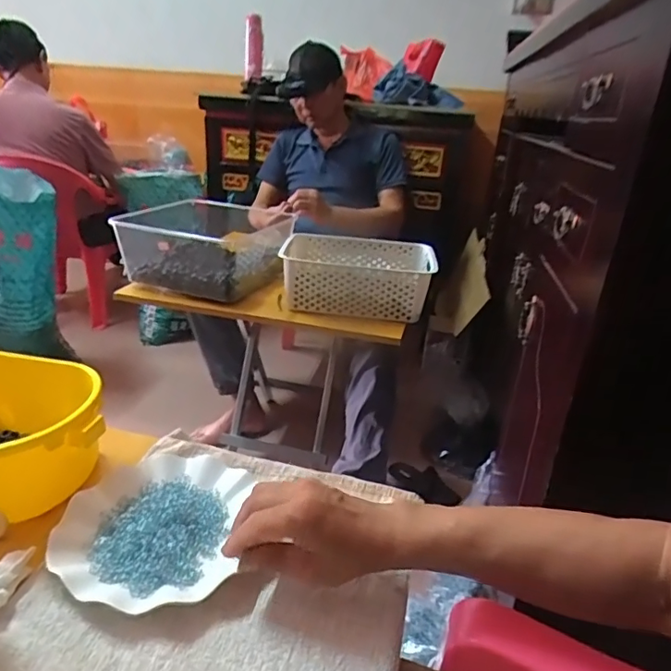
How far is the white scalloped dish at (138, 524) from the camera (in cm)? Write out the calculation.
Endpoints: (46, 561), (239, 561)
Real span ≈ 18.1 cm
Span in pixels = 239 - 46 = 193 px
Focal length ≈ 520 px
Depth = focal length · real span / span in pixels = 520 · 18.1 / 193 = 48.8 cm
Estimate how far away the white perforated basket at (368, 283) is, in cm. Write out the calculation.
Endpoints: (279, 254), (438, 269)
Real span ≈ 34.1 cm
Span in pixels = √((438 - 279)² + (269 - 254)²) = 160 px
Depth = focal length · real span / span in pixels = 520 · 34.1 / 160 = 110.8 cm
